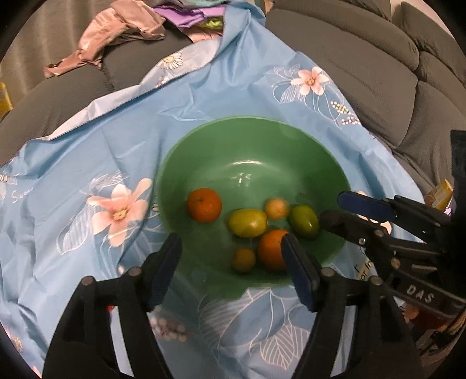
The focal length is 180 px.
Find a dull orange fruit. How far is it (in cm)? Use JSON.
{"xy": [203, 203], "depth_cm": 19.8}
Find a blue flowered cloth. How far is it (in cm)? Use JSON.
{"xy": [80, 184], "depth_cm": 23.4}
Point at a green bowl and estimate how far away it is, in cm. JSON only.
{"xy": [253, 159], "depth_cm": 26.1}
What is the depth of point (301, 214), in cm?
20.0
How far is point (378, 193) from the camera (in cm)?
25.3
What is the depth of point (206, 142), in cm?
22.0
